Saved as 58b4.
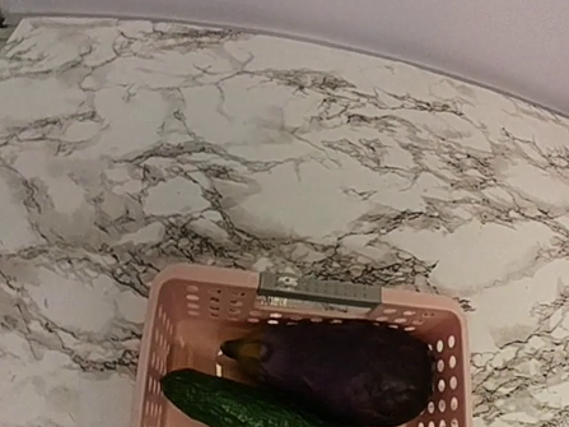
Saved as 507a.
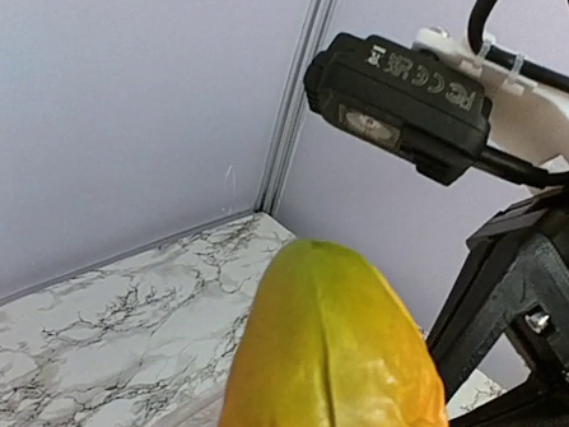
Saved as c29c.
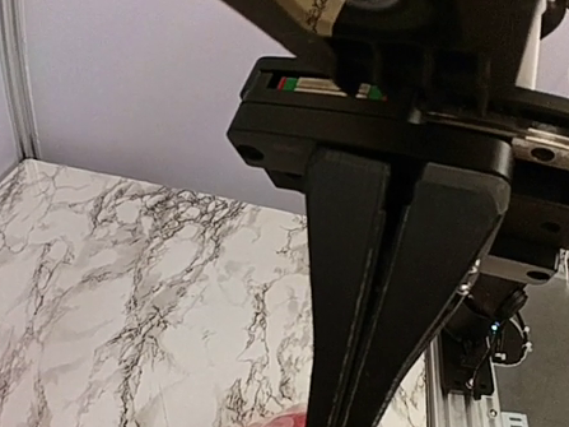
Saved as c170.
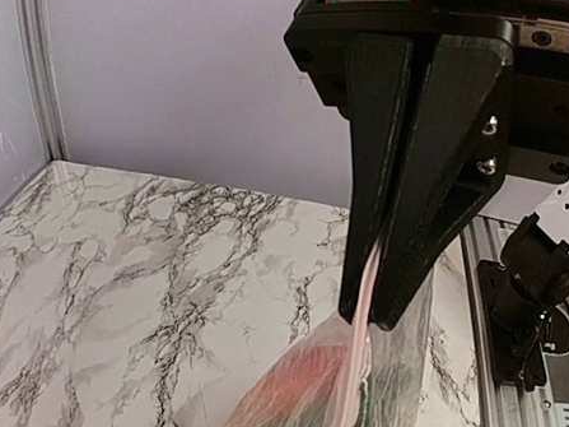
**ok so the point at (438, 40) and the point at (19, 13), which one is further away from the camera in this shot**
point at (19, 13)

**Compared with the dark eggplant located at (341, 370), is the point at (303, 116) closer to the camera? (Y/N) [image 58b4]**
N.

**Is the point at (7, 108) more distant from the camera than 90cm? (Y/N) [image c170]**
N.

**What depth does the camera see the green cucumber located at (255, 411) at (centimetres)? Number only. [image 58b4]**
25.8

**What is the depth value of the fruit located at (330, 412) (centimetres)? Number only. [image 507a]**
5.8

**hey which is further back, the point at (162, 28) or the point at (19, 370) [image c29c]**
point at (162, 28)

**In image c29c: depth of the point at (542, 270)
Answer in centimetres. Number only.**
11.4

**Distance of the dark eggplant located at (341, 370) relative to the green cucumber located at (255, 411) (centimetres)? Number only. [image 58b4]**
6.3

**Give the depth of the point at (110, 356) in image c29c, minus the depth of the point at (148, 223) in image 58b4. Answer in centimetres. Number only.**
7.6

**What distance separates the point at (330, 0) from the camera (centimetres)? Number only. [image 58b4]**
48.1

